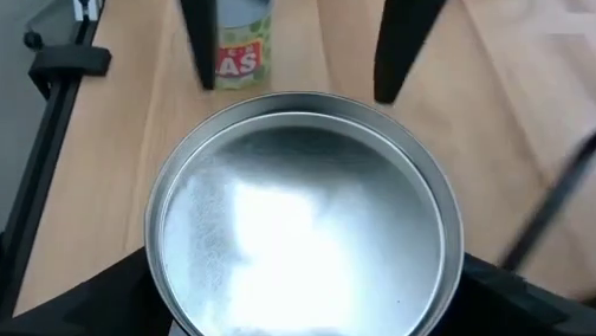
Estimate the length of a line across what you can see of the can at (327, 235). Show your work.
True span ≈ 7.2 cm
Edge pixels: (147, 252), (460, 224)
Span in the image = √((460 − 147)² + (252 − 224)²) = 314 px
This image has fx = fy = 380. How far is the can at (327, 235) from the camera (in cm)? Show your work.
Distance = focal length × true span / span in the image = 380 × 7.2 / 314 = 8.7 cm
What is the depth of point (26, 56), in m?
1.53
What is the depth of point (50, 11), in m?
1.65
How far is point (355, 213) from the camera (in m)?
0.09
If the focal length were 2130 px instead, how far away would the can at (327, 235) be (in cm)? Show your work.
Distance = focal length × true span / span in the image = 2130 × 7.2 / 314 = 48.8 cm
